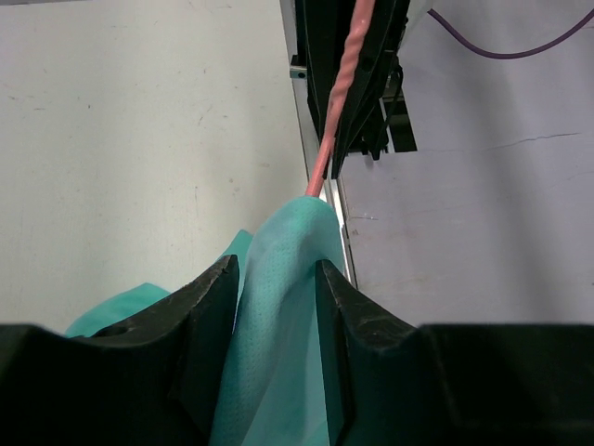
The picture puts the surface at (x=466, y=343) at a depth of 1.3 inches.
From where the picture was taken, the surface at (x=521, y=24) is about 24.1 inches away.
The distance from the camera to the surface at (x=360, y=47) comes out to 8.9 inches.
